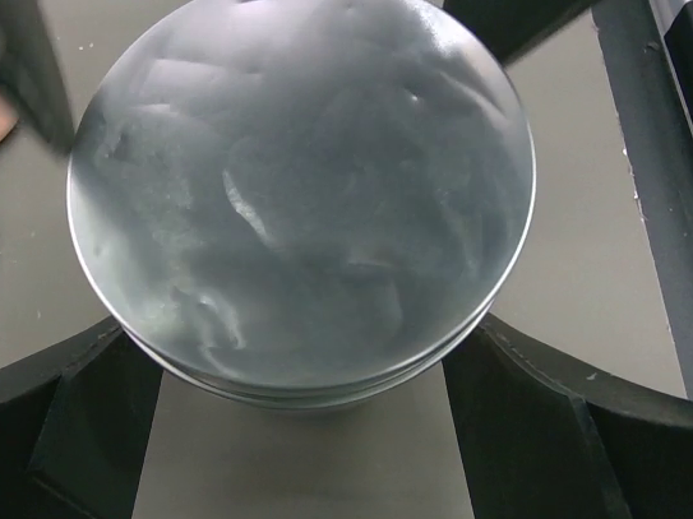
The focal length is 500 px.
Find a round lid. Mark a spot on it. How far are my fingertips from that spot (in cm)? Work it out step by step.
Where the fingertips would meet: pixel (301, 304), depth ≈ 14.9 cm
Round lid: pixel (301, 175), depth ≈ 8.3 cm
Forward = object depth − fingertip depth = 8.3 − 14.9 = -6.6 cm
Right of the fingertips ≈ 0.0 cm
Down from the fingertips ≈ -3.0 cm
Distance = √(forward² + right² + down²) = √((-6.6)² + 0.0² + (-3.0)²) = 7.2 cm
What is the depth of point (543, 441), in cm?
8.2
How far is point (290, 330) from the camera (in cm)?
7.5
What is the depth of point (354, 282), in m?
0.077
